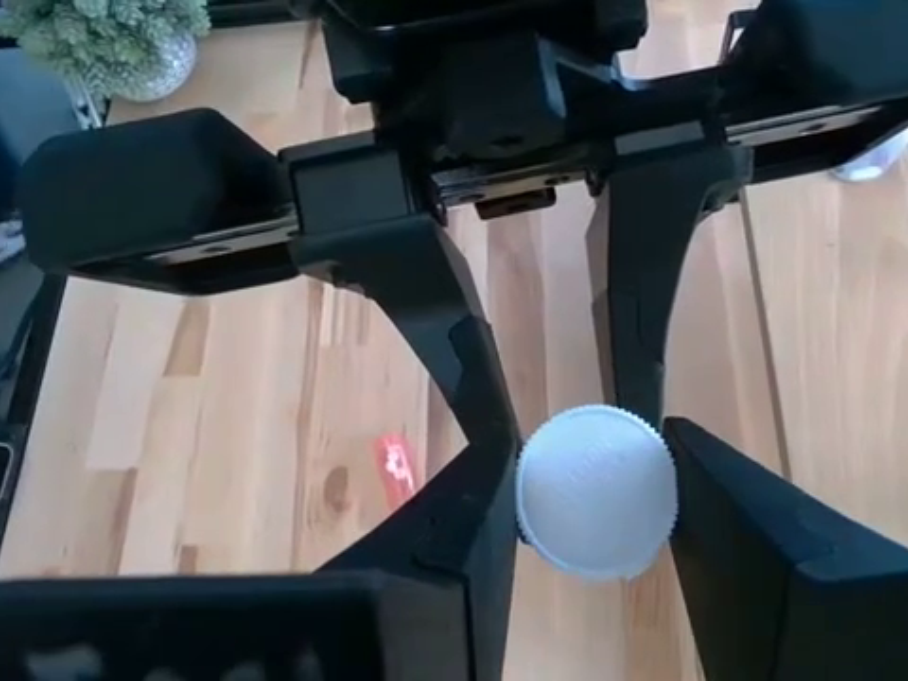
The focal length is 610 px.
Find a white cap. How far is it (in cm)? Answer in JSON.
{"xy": [594, 462], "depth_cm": 9.4}
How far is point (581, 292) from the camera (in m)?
0.471
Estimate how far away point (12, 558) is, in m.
0.436
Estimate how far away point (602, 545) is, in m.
0.092
